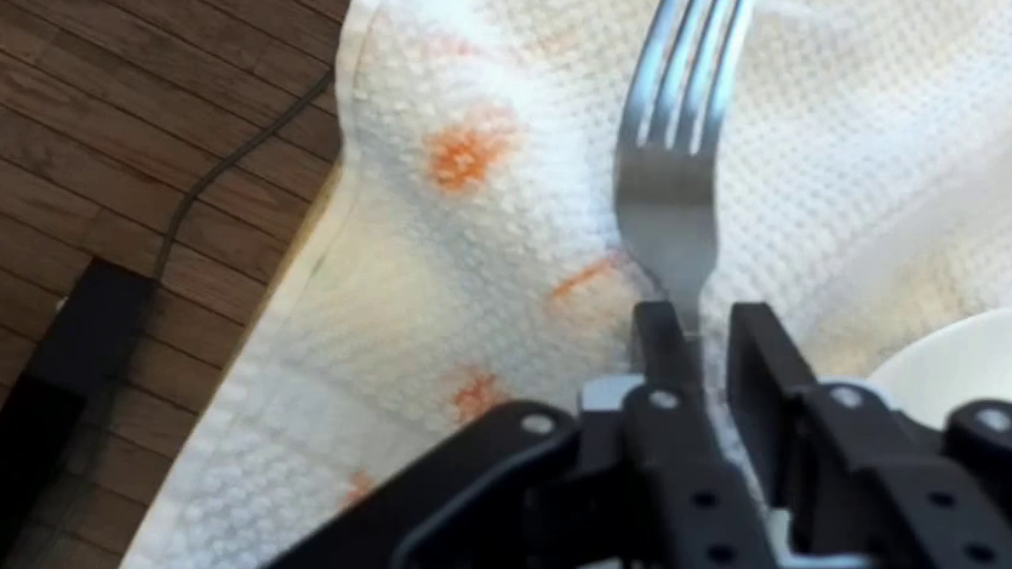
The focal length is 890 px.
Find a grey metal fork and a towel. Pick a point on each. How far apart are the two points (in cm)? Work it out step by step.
Grey metal fork: pixel (674, 177), depth ≈ 20.8 cm
Towel: pixel (458, 323), depth ≈ 21.3 cm
Offset in the image plane ≈ 6.2 cm
Depth offset = 21.3 - 20.8 = 0.5 cm
Total distance = √(offset in the image plane² + depth offset²) = √(6.2² + 0.5²) = 6.2 cm
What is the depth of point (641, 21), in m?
0.234
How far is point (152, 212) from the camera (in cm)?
110.8
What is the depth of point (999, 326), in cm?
23.1
